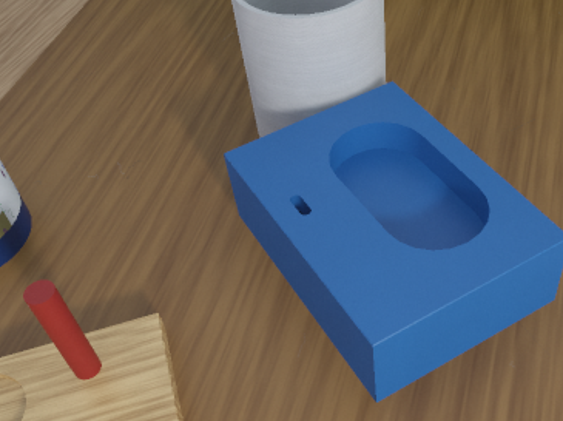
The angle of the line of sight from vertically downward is 45 degrees.
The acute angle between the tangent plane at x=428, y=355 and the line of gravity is 0 degrees.
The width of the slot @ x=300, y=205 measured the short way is 5 mm.
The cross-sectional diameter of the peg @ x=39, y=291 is 12 mm.
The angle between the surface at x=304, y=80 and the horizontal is 90 degrees.
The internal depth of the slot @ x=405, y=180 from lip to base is 17 mm.
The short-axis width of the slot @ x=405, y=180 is 49 mm.
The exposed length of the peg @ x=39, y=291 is 54 mm.
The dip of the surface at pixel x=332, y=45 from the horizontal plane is 90 degrees.
